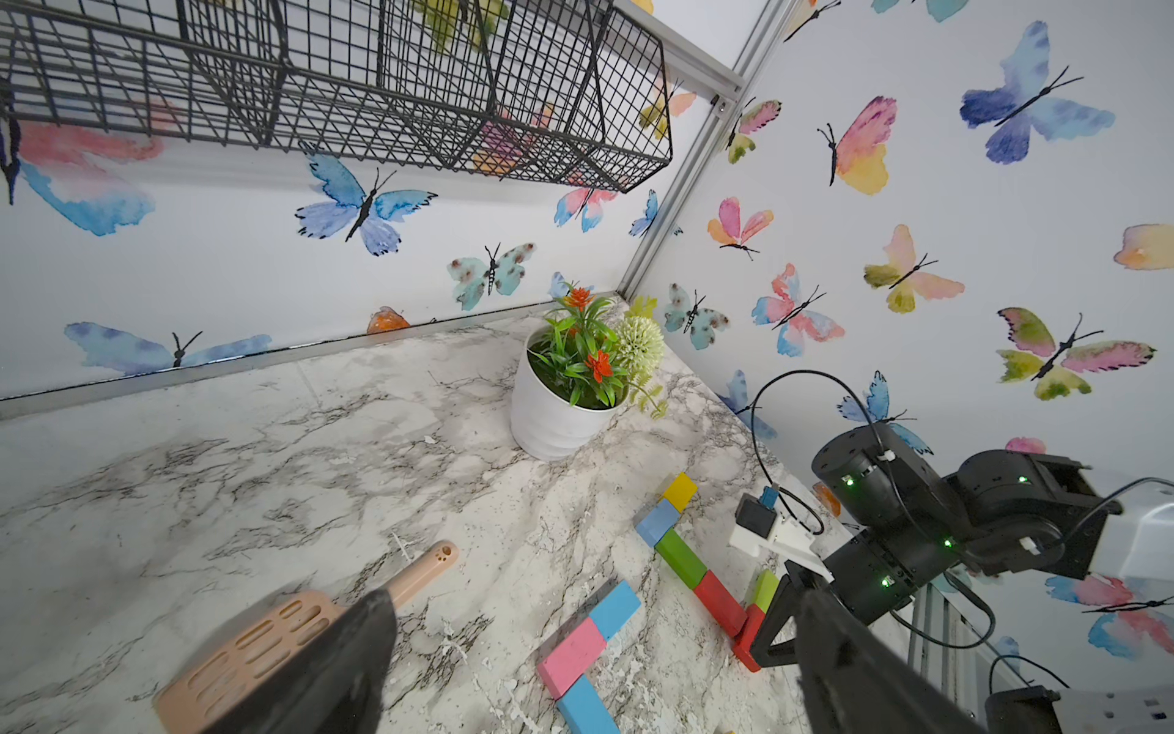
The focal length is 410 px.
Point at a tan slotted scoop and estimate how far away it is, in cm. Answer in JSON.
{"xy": [222, 679], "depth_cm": 25.6}
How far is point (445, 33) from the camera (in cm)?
37.2
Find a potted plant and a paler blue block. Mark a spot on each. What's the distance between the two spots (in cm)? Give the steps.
Potted plant: pixel (589, 365), depth ≈ 41.0 cm
Paler blue block: pixel (617, 607), depth ≈ 40.8 cm
Offset across the image ≈ 22.6 cm
Depth offset = 41.0 − 40.8 = 0.2 cm
Total distance = √(offset across the image² + depth offset²) = √(22.6² + 0.2²) = 22.6 cm
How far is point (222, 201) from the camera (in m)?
0.348
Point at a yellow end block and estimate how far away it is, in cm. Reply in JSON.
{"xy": [679, 493], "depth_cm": 55.0}
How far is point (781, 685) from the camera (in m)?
0.448
